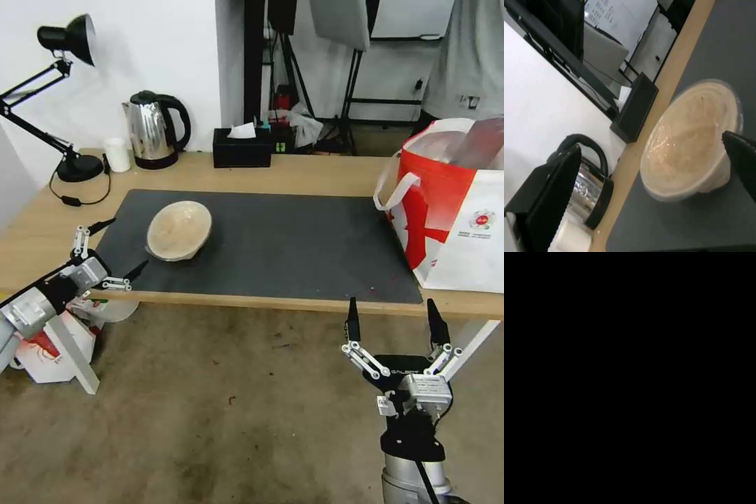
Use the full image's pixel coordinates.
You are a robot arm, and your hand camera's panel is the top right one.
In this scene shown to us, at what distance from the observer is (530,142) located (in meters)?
0.656

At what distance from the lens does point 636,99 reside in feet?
2.174

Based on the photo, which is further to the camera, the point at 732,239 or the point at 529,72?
the point at 529,72

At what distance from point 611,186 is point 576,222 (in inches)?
7.06

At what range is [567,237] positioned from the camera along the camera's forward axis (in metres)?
0.514

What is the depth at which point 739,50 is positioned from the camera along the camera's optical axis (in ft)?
1.080

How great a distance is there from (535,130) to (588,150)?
20.7cm

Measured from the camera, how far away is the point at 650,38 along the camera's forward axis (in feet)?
10.116

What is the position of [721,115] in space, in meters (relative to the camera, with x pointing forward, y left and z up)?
(0.215, -0.118, 0.010)

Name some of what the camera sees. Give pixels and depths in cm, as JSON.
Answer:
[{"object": "bowl", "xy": [689, 140], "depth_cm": 29.5}]

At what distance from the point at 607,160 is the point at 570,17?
47.8 centimetres

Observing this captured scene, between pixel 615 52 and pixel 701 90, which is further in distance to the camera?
pixel 615 52

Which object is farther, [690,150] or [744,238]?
[690,150]

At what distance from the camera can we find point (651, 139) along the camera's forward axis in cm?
33.6

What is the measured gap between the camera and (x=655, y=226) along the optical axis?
0.305 meters

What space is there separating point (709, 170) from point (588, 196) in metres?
0.474

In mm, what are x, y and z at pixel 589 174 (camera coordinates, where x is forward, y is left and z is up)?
(592, 137, -127)

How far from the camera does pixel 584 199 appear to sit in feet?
1.842
